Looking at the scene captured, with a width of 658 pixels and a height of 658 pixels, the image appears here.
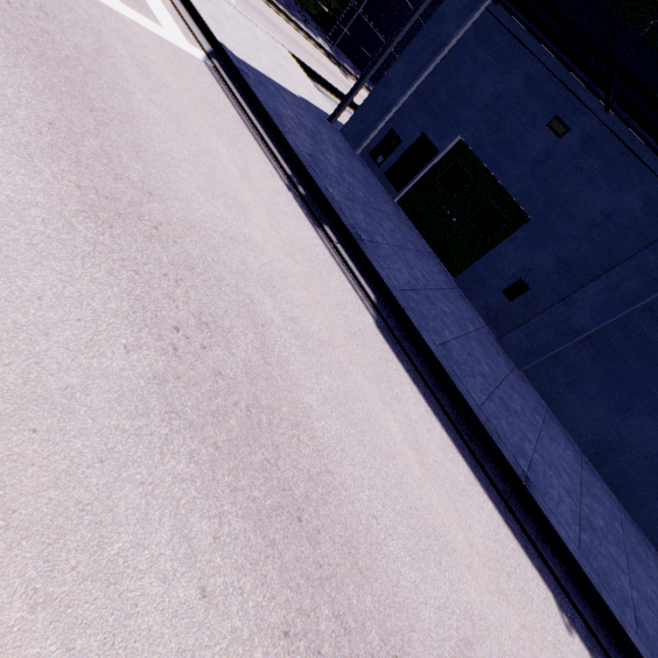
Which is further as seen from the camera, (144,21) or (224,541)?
(144,21)

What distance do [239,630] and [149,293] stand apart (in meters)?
2.67

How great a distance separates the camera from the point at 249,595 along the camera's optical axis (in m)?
2.53

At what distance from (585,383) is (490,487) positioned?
5.10 m

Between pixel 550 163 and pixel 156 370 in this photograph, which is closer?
pixel 156 370

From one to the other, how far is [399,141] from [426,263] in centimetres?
404

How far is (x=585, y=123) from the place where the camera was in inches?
329

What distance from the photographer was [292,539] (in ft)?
9.75

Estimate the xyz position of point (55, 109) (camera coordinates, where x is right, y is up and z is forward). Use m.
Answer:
(-2.91, 2.35, 3.98)

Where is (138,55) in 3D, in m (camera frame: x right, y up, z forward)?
(-3.08, 4.42, 5.99)

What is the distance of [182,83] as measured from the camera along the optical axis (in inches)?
256

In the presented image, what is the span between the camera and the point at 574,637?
4.79 m

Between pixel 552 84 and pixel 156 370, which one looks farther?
pixel 552 84

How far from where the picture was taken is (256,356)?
386 cm

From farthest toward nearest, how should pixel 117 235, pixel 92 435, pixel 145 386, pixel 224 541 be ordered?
1. pixel 117 235
2. pixel 145 386
3. pixel 224 541
4. pixel 92 435

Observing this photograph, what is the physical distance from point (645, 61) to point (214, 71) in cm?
780

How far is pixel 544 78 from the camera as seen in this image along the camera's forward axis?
869 centimetres

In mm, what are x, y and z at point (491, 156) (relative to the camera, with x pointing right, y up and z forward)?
(4217, 4460, 9512)

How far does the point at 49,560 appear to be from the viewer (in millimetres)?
1995

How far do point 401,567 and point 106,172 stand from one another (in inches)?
195

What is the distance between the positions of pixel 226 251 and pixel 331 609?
12.2 feet

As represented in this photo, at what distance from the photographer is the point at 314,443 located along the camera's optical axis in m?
3.71

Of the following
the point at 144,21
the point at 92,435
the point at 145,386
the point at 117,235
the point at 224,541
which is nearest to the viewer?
the point at 92,435
